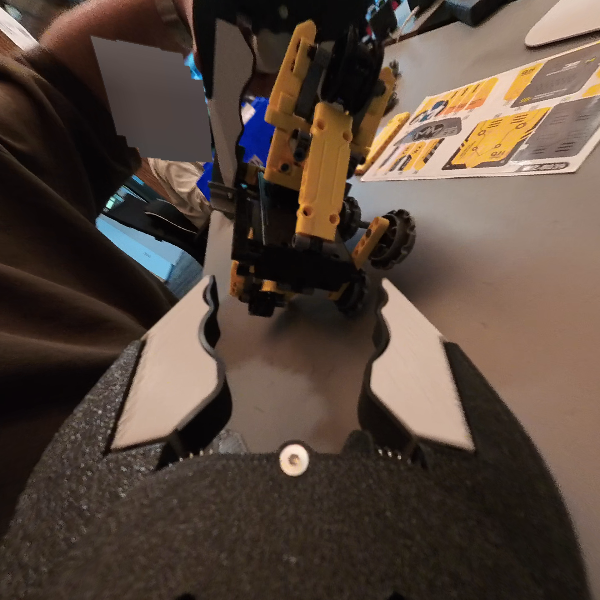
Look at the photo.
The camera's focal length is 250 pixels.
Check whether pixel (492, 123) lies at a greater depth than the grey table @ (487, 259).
yes
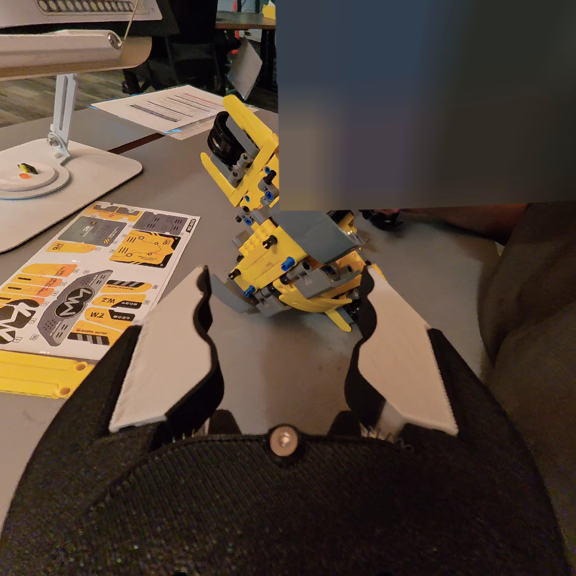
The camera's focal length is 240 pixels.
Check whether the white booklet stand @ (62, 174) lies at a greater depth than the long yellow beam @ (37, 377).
yes
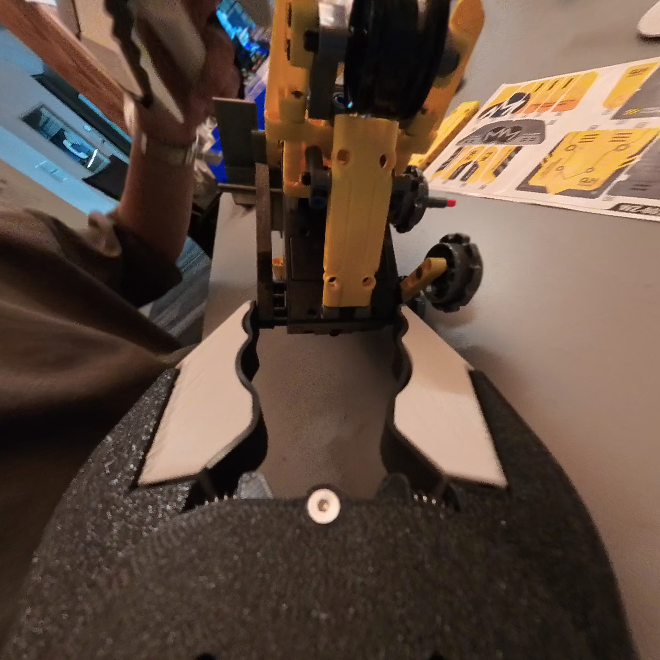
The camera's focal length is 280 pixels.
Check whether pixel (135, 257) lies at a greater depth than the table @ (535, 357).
yes
